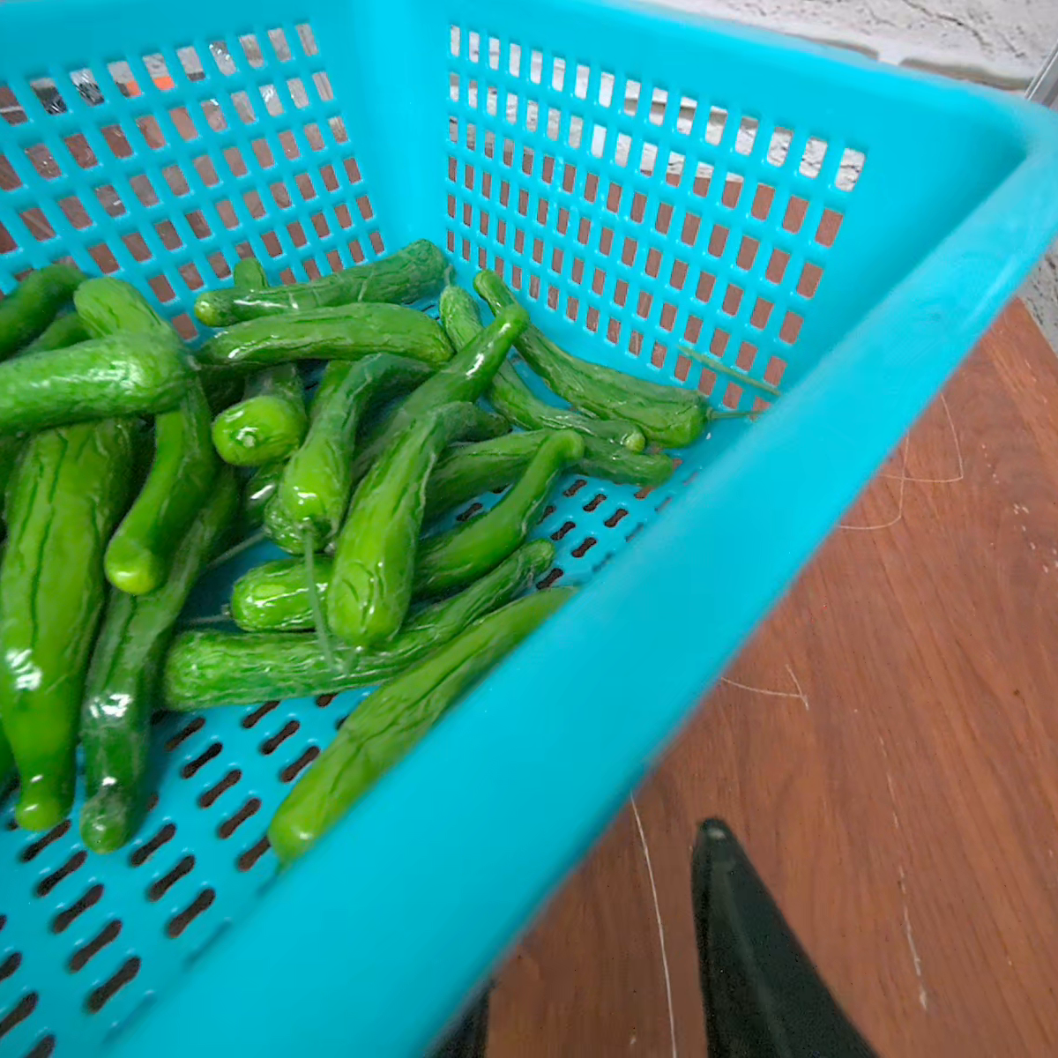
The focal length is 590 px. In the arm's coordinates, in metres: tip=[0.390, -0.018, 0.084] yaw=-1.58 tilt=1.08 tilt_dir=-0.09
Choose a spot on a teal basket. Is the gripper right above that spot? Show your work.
Teal basket: pixel (791, 207)
Going straight down, the gripper lands at: (567, 909)
Offset right in the picture ≈ 0.049 m
Offset up in the picture ≈ 0.163 m
Picture right, in the arm's axes = (cos(yaw), sin(yaw)) = (cos(-1.58), sin(-1.58)) = (-0.009, -1.000)
Picture up, in the arm's axes = (-sin(yaw), cos(yaw)) = (1.000, -0.009)
Move = offset right × picture right + offset up × picture up = 0.049 × (-0.009, -1.000) + 0.163 × (1.000, -0.009) = (0.163, -0.050) m
Goal = tip + move = (0.390, -0.018) + (0.163, -0.050) = (0.553, -0.068) m
Distance to move = √(0.163² + (-0.050)²) = 0.170 m
Lined up (within 0.02 m)? 0.170 ≥ 0.02, so no
